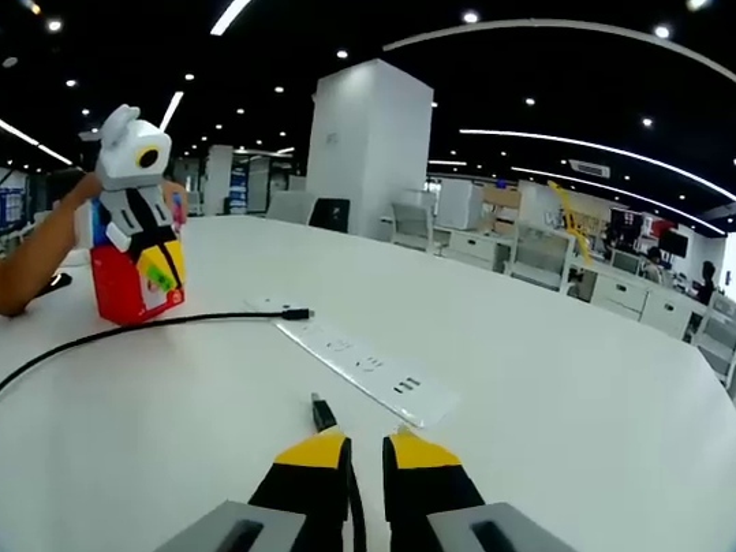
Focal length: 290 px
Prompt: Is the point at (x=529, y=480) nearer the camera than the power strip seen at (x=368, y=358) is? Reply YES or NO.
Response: YES.

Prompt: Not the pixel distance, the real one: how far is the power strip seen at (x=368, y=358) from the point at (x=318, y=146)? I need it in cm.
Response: Roughly 339.0cm.

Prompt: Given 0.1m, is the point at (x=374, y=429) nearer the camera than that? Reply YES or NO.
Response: NO.

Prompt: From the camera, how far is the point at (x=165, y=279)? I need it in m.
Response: Roughly 0.224m.

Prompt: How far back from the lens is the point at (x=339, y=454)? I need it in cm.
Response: Roughly 8.1cm.

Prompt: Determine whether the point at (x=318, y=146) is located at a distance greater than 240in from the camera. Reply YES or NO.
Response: NO.

